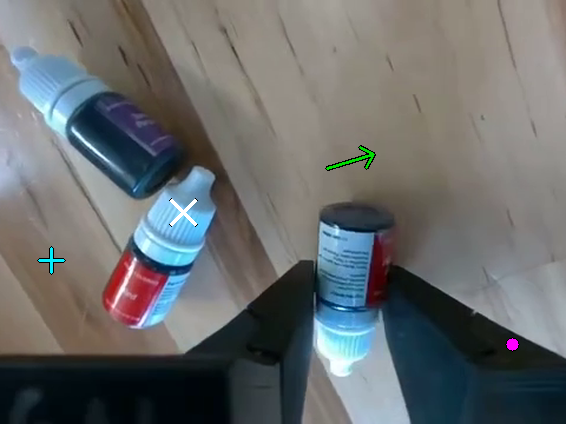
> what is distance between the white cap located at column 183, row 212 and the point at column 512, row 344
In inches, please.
3.0
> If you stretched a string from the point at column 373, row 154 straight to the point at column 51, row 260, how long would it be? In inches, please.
4.1
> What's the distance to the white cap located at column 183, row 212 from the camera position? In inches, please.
3.8
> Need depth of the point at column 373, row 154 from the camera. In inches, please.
3.6
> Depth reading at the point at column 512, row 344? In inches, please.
2.3
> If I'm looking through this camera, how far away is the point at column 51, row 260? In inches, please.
4.9
